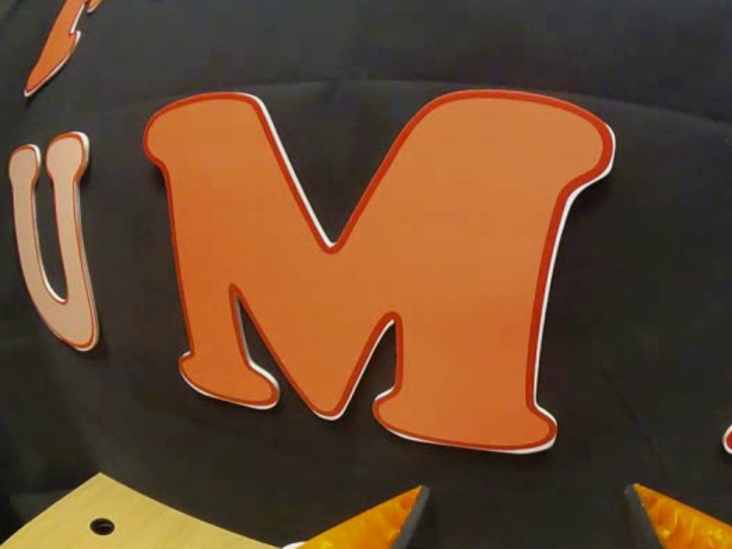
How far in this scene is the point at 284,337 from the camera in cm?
33.4

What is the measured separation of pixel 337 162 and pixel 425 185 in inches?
2.34

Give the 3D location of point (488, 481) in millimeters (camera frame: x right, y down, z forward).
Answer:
(92, 199, 332)

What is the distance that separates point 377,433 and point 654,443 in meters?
0.22

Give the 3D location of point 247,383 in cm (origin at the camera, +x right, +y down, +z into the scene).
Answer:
(-10.7, 10.1, 37.0)

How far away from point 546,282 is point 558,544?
321mm

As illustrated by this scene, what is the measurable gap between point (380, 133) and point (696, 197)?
195 mm

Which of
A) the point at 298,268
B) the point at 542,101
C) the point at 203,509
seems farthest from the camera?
the point at 203,509

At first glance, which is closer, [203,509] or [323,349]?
[323,349]

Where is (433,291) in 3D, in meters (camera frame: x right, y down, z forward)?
(0.042, 0.012, 0.279)

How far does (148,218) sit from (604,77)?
355mm

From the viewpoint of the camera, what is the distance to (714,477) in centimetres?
25.8

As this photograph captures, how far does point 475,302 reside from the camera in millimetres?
272

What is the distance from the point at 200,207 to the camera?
32.2cm

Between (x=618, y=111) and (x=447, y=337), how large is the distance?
0.19 m

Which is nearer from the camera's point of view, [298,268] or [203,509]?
[298,268]

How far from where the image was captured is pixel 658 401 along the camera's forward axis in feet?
0.84

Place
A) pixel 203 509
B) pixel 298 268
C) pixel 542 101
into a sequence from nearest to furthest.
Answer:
1. pixel 542 101
2. pixel 298 268
3. pixel 203 509

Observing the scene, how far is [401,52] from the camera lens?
0.24 metres

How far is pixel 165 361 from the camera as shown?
0.41 m

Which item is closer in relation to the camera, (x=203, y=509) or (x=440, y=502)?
(x=440, y=502)

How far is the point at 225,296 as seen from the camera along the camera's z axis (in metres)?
0.34

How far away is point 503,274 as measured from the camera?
0.851 ft
